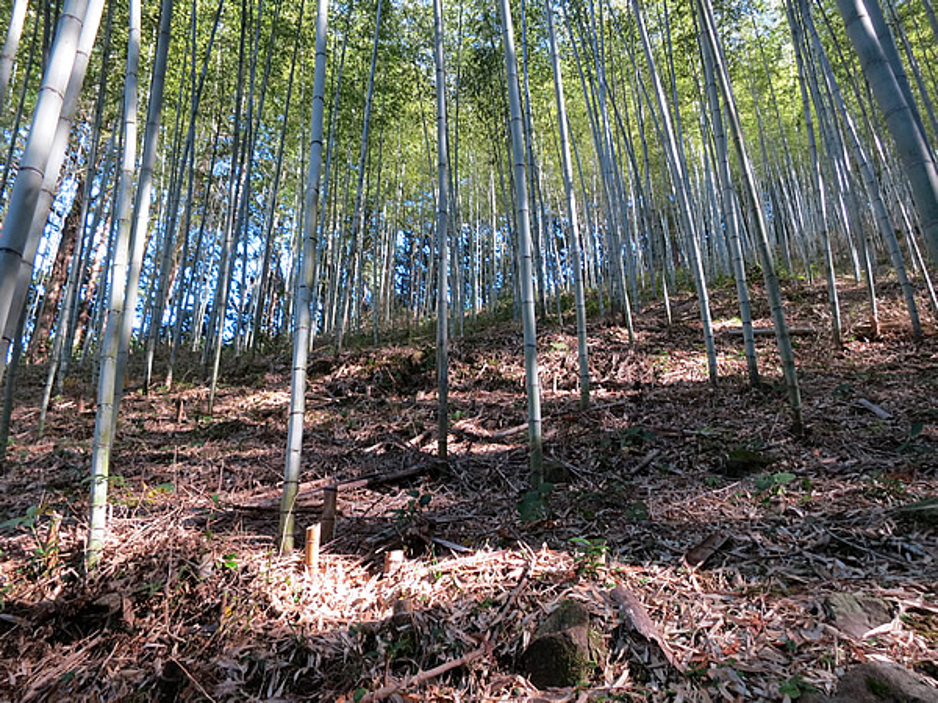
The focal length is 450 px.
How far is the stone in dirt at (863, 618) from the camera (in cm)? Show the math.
Opposite edges: (824, 605), (894, 619)
Real span ≈ 22.8 cm
Span in pixels = √((894 - 824)² + (619 - 605)²) = 71 px
Depth = focal length × real span / span in pixels = 450 × 22.8 / 71 = 144.5 cm
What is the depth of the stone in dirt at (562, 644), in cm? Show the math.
Opposite edges: (565, 599), (565, 688)
Real span ≈ 27.6 cm
Span in pixels = 688 - 599 = 89 px
Depth = focal length × real span / span in pixels = 450 × 27.6 / 89 = 139.6 cm
